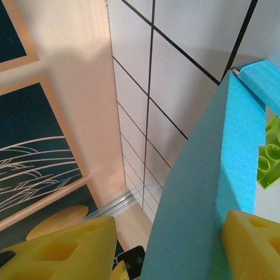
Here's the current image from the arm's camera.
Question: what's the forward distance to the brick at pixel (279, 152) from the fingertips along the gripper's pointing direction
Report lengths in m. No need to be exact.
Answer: 0.07 m

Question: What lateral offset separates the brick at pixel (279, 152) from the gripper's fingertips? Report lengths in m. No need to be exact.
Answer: 0.08 m to the right

